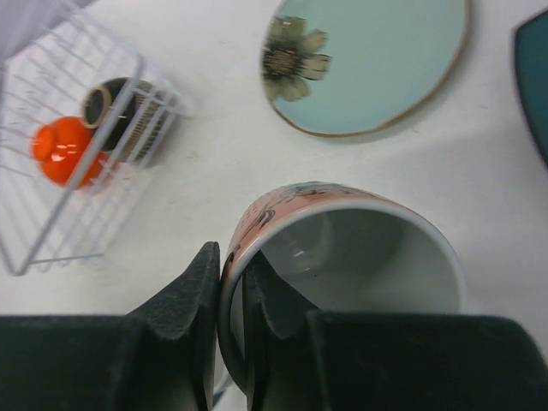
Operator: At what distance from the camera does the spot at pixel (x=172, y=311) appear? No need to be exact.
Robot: The camera is 8 cm from the spot at pixel (x=172, y=311).
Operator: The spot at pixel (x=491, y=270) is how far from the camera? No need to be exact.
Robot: Roughly 30 cm.
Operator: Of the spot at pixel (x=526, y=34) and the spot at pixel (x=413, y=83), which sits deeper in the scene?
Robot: That's the spot at pixel (x=413, y=83).
